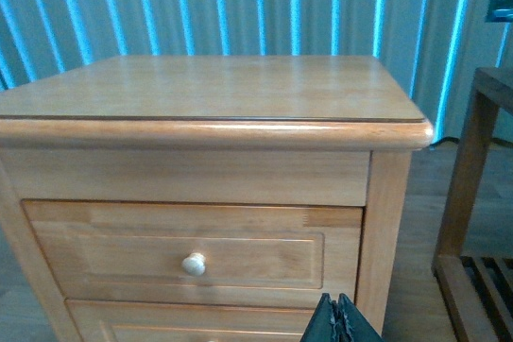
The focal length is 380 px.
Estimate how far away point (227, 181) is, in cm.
37.6
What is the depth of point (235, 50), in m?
1.490
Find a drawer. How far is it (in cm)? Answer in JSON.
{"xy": [271, 256], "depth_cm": 42.5}
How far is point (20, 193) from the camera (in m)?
0.401
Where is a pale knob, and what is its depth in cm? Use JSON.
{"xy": [194, 265], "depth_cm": 41.6}
